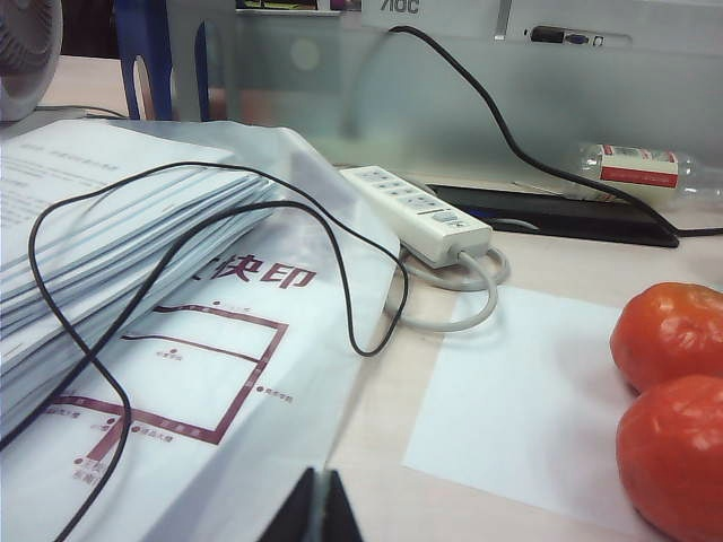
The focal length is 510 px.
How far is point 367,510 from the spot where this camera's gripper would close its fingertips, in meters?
0.177

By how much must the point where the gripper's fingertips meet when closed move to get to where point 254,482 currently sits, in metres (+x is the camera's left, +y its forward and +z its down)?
(0.047, 0.156, 0.065)

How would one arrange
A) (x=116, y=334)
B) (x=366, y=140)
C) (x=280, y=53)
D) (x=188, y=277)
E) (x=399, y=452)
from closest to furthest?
(x=399, y=452) < (x=116, y=334) < (x=188, y=277) < (x=280, y=53) < (x=366, y=140)

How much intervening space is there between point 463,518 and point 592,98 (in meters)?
0.518

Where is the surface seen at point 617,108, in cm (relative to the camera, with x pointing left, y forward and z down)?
(-28.6, 60.0, -19.0)

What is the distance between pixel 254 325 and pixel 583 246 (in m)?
0.347

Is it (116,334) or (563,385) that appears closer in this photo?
(116,334)

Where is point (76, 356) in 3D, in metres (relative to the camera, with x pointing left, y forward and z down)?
(0.160, 0.281, 0.046)

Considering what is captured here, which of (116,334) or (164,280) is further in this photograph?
(164,280)

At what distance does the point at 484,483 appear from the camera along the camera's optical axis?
0.270 meters

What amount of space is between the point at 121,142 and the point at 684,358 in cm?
45.4

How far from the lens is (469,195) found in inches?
23.15

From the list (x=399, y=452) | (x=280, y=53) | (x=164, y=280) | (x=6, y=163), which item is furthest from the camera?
(x=280, y=53)

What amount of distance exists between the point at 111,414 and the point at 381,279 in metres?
0.195

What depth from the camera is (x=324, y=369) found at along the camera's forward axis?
310mm

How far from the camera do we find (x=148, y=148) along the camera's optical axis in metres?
0.442

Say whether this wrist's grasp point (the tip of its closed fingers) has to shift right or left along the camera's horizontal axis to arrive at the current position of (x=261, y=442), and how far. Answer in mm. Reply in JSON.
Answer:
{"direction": "left", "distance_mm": 47}

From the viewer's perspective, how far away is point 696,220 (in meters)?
0.581

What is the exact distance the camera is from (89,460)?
0.237 metres

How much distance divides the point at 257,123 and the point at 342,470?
1.674 ft

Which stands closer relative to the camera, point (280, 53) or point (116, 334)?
point (116, 334)

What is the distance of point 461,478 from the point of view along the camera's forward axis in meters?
0.272

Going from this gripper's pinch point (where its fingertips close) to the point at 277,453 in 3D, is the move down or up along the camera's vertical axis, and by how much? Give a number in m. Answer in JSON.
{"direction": "down", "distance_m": 0.055}

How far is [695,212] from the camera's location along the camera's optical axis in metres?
0.600

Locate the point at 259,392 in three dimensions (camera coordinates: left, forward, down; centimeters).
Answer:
(6.2, 28.3, 6.6)

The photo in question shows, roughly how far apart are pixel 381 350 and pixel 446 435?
8.2 centimetres

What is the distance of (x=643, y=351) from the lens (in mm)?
298
